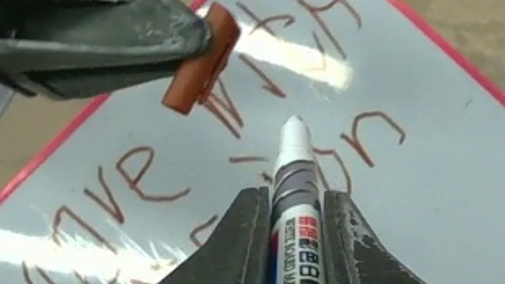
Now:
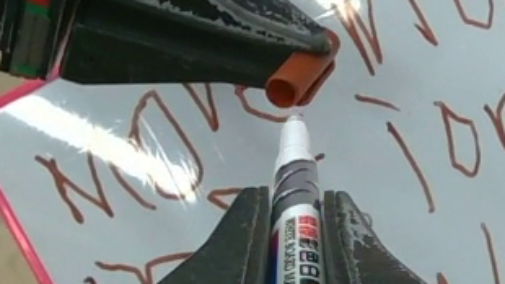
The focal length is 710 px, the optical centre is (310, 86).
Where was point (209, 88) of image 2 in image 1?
[108, 191]
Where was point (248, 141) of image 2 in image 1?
[151, 222]
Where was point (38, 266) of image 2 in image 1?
out of view
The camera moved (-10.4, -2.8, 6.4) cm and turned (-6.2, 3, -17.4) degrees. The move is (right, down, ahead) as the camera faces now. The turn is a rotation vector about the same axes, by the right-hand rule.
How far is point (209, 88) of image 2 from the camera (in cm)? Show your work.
Match in image 1: (108, 191)
Lens distortion: small
Without the rotation = (108, 191) rotated by (6.2, -3, 17.4) degrees = (58, 44)
Shift in x = 58 - 209 = -151 px
Pixels from centre = 58 - 310 = -252 px
Depth = (focal length * move right - pixels from centre * move ahead) / shift = (710 * (-10.4) - (-252) * 6.4) / (-151) = (-7384 - (-1612.8)) / (-151) = -5771.2 / (-151) = 38.2 cm
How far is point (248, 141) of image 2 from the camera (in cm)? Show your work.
Match in image 1: (151, 222)
Lens distortion: small
Without the rotation = (151, 222) rotated by (6.2, -3, 17.4) degrees = (92, 87)
Shift in x = 92 - 248 = -156 px
Pixels from centre = 92 - 310 = -218 px
Depth = (focal length * move right - pixels from centre * move ahead) / shift = (710 * (-10.4) - (-218) * 6.4) / (-156) = (-7384 - (-1395.2)) / (-156) = -5988.8 / (-156) = 38.4 cm
